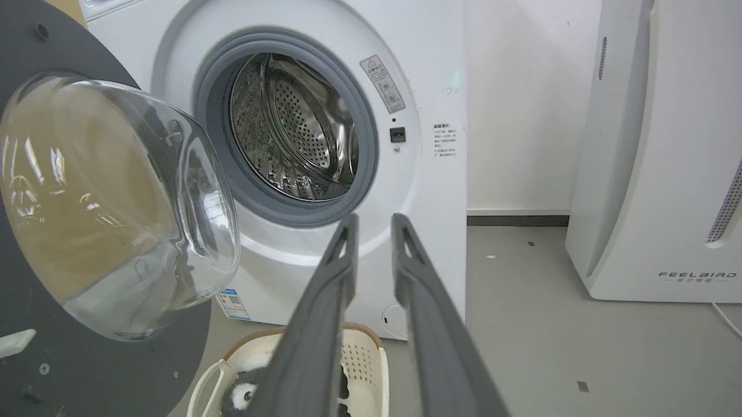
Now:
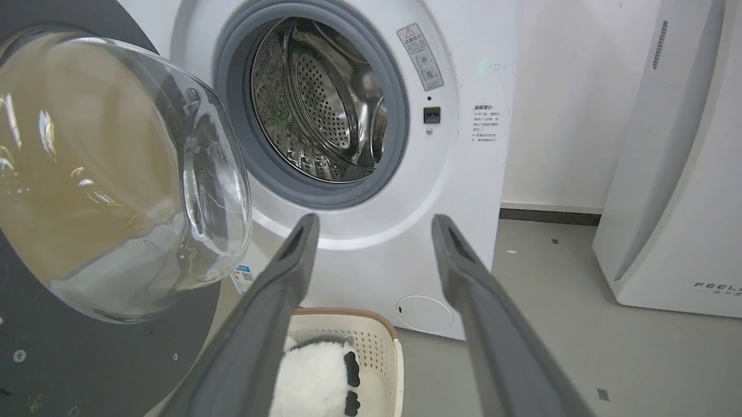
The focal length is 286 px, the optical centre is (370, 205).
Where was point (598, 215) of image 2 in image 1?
[567, 216]
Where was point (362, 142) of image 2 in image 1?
[341, 161]
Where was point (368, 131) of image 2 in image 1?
[347, 150]
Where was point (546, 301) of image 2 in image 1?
[525, 301]
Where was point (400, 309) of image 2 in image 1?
[385, 319]
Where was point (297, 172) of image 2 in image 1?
[278, 193]
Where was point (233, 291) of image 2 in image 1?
[221, 314]
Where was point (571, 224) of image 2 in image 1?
[545, 226]
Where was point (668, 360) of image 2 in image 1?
[641, 348]
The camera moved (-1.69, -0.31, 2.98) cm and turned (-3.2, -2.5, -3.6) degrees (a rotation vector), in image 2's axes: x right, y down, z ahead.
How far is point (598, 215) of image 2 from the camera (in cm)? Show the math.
In image 1: (567, 216)
Lens distortion: small
Corrected for the turn = (567, 216) rotated by (3.2, 2.5, 3.6) degrees = (585, 213)
Shift in x = 585 - 598 = -13 px
Pixels from centre = 585 - 370 = 215 px
Depth = (focal length * move right - pixels from centre * move ahead) / shift = (286 * (-1.69) - 215 * 2.98) / (-13) = (-483.34 - 640.7) / (-13) = -1124.04 / (-13) = 86.5 cm
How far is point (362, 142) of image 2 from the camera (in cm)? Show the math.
In image 1: (341, 161)
Lens distortion: small
Corrected for the turn = (341, 161) rotated by (3.2, 2.5, 3.6) degrees = (357, 143)
Shift in x = 357 - 362 = -5 px, too small to triangulate
Estimated depth: about 84.6 cm
